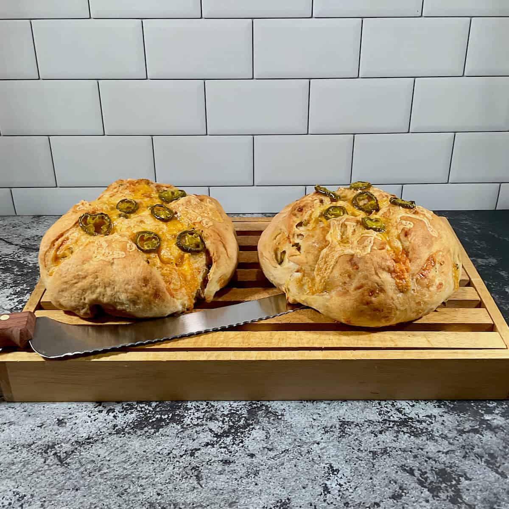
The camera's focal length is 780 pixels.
Input: The jalapeño slice @ 95,223 is how far from the camera?
(1) 28.8 inches
(2) 13.9 inches
(3) 6.7 inches
Output: 1
Input: Distance from camera: which is greater, the spot at 321,174 or the board slat @ 323,323?
(1) the spot at 321,174
(2) the board slat @ 323,323
Output: 1
Input: So how much further back is the spot at 341,89 than the serrated knife blade @ 147,330, then?
(1) 63.4 inches
(2) 9.0 inches
(3) 17.3 inches
(4) 33.1 inches
Output: 2
Input: hey which is further back, the round bread loaf @ 360,255 or the spot at 324,86
(1) the round bread loaf @ 360,255
(2) the spot at 324,86
Output: 2
Input: How far apart are the round bread loaf @ 360,255 and the jalapeño slice @ 95,223 in real space, point to point?
(1) 9.7 inches
(2) 6.1 inches
Output: 1
Input: Can you tell how far the spot at 383,163 is from the camera?
(1) 83.9 inches
(2) 38.4 inches
Output: 2
